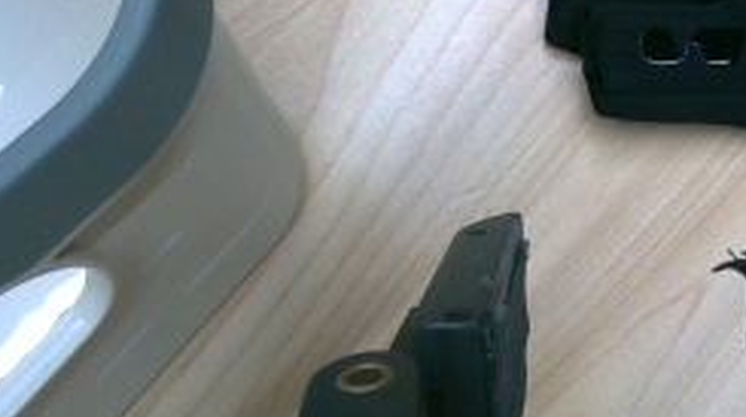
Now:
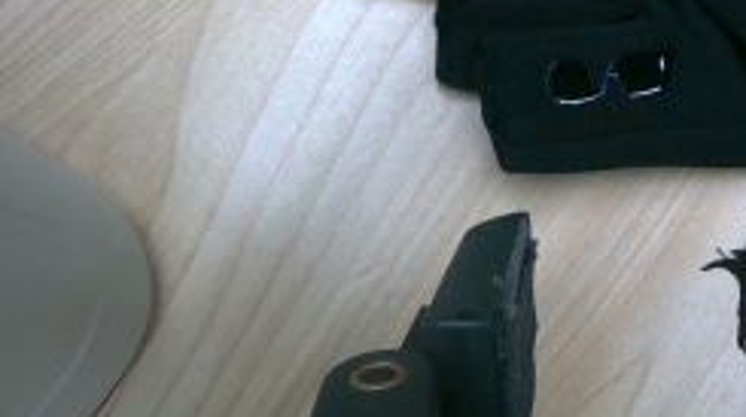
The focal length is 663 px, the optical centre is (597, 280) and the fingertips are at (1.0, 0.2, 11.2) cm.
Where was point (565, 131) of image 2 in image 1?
[651, 86]
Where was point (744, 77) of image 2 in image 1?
out of view
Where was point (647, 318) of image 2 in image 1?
[703, 252]
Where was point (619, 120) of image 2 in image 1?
[696, 82]
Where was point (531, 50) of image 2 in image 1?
[628, 18]
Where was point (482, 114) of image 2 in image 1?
[582, 68]
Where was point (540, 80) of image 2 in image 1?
[635, 42]
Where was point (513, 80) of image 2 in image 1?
[613, 40]
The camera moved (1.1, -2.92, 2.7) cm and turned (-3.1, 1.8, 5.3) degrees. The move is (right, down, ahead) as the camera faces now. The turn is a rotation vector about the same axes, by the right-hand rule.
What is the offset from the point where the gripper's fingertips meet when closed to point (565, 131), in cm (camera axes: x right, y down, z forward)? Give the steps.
Match in image 1: (651, 86)
Lens distortion: small
With the camera's turn undone = (651, 86) rotated by (3.1, -1.8, -5.3) degrees = (611, 44)
Parallax in y = 44 - 131 = -87 px
Pixels from centre = 44 - 280 = -236 px
Depth = (focal length * move down - pixels from centre * move ahead) / parallax = (663 * (-2.92) - (-236) * 2.7) / (-87) = (-1935.96 - (-637.2)) / (-87) = -1298.76 / (-87) = 14.9 cm
Right of the camera = (x - centre x) * depth / focal length = (565 - 597) * 14.9 / 663 = -0.7 cm
Down from the camera = (y - centre y) * depth / focal length = (131 - 280) * 14.9 / 663 = -3.3 cm
Offset = (right, down, depth) - fingertips = (-0.7, -3.3, 14.9) - (1.0, 0.2, 11.2) = (-1.7, -3.5, 3.7) cm
Is that point where the fingertips would close? no
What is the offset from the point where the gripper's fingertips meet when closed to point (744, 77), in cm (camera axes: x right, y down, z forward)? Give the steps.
Match in image 1: out of view, so can't triangulate
Estimated depth ≈ 15.7 cm
Right of the camera = (x - centre x) * depth / focal length = (744 - 597) * 15.7 / 663 = 3.5 cm
Down from the camera = (y - centre y) * depth / focal length = (77 - 280) * 15.7 / 663 = -4.8 cm
Offset = (right, down, depth) - fingertips = (3.5, -4.8, 15.7) - (1.0, 0.2, 11.2) = (2.5, -5.0, 4.5) cm
Is that point where the fingertips would close? no
